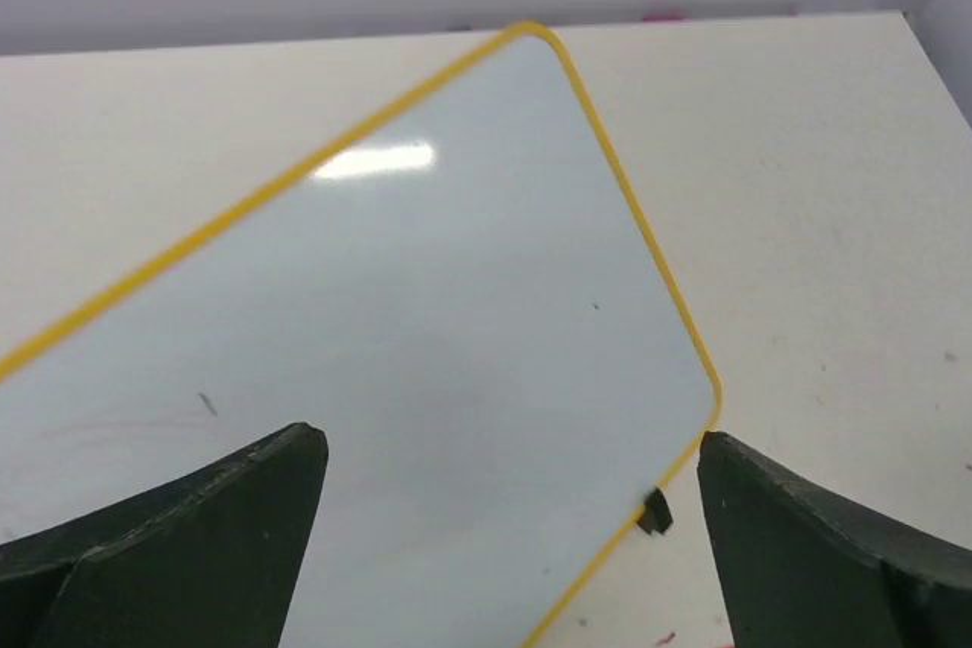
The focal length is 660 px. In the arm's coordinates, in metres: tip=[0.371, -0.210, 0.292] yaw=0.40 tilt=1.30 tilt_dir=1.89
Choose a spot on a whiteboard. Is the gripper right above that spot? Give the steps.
Whiteboard: pixel (423, 304)
Where the gripper would land: (421, 550)
Offset right in the picture ~ -0.012 m
Offset up in the picture ~ 0.105 m
Picture right, in the arm's axes = (cos(yaw), sin(yaw)) = (cos(0.40), sin(0.40)) = (0.921, 0.389)
Picture up, in the arm's axes = (-sin(yaw), cos(yaw)) = (-0.389, 0.921)
Move = offset right * picture right + offset up * picture up = -0.012 * (0.921, 0.389) + 0.105 * (-0.389, 0.921) = (-0.052, 0.092) m
Target = tip + move = (0.371, -0.210) + (-0.052, 0.092) = (0.319, -0.118) m
Distance to move = sqrt((-0.052)**2 + 0.092**2) = 0.106 m
Lined up (within 0.02 m)? 0.106 >= 0.02, so no
